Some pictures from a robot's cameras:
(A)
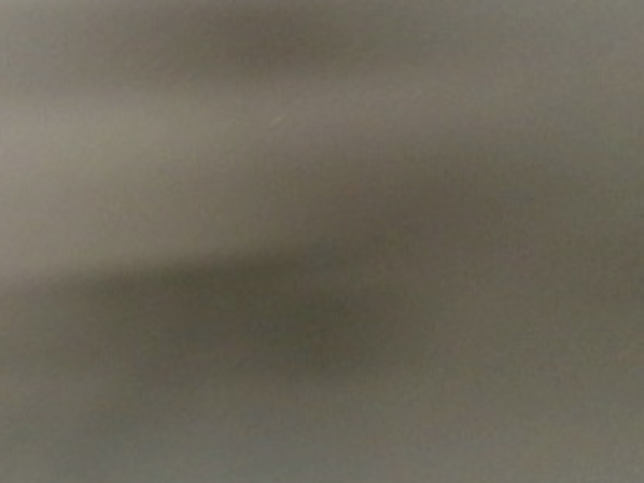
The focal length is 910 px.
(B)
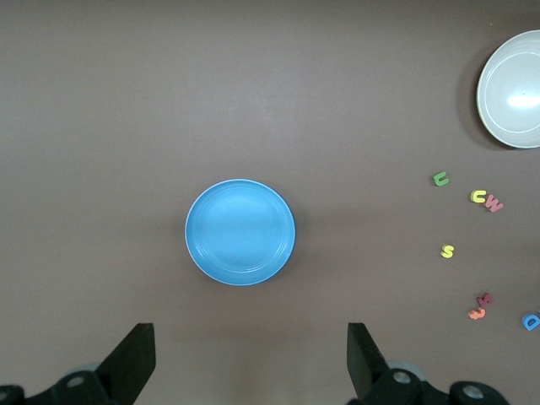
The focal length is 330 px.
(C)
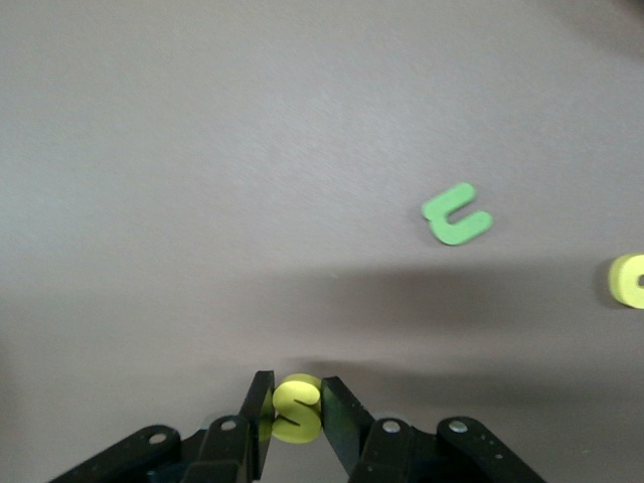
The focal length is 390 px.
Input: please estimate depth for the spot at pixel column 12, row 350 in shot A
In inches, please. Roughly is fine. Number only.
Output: 11
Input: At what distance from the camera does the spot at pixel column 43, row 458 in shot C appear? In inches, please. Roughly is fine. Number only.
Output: 9
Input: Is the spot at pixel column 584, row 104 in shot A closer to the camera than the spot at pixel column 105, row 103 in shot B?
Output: Yes.
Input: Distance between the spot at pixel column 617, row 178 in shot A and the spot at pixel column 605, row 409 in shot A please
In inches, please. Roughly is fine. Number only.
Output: 3
